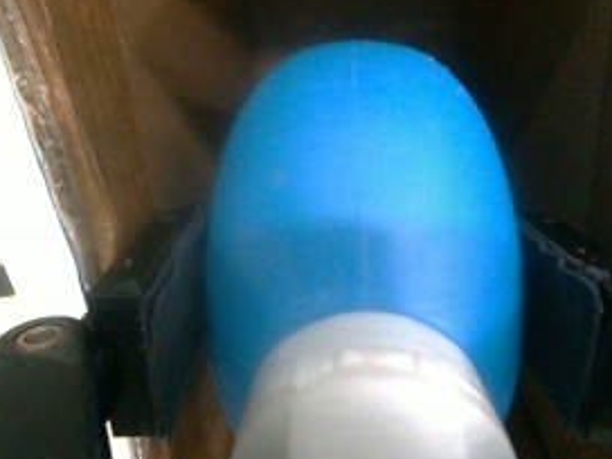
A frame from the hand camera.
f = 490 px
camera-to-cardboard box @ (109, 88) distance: 0.088 m.
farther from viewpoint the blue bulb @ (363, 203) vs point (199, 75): Point (199, 75).
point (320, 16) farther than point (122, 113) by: 0.118 m.
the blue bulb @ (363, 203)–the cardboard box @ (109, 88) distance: 0.053 m.
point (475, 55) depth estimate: 0.175 m.
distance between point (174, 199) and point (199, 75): 0.054 m.
